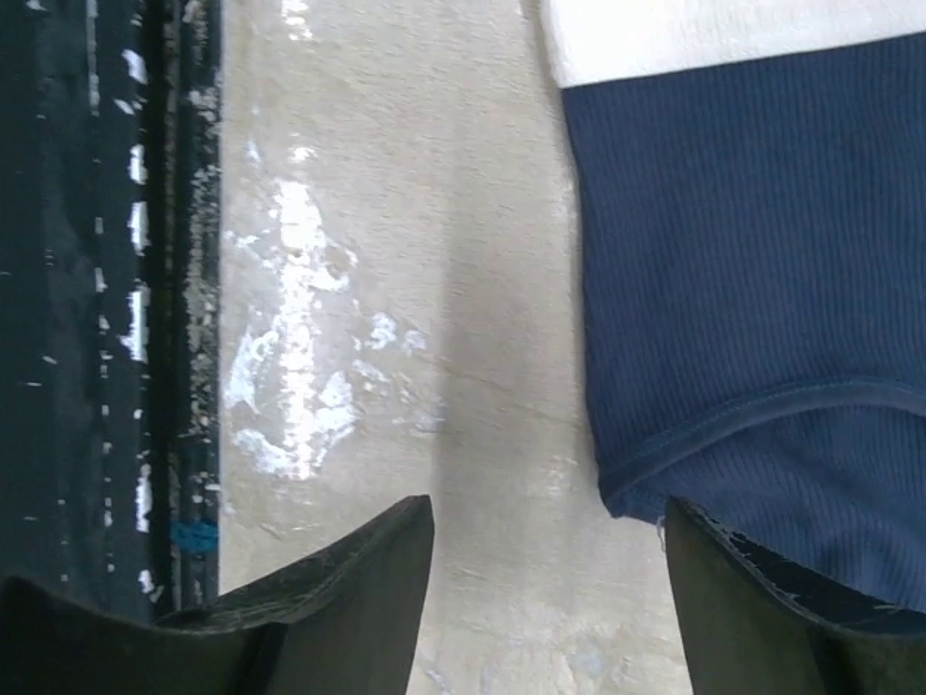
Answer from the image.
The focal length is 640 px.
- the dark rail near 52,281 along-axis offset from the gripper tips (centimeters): 3.6
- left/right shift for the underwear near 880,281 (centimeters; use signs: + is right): 8.6
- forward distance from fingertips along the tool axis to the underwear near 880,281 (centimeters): 4.8
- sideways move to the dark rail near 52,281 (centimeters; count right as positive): -11.4
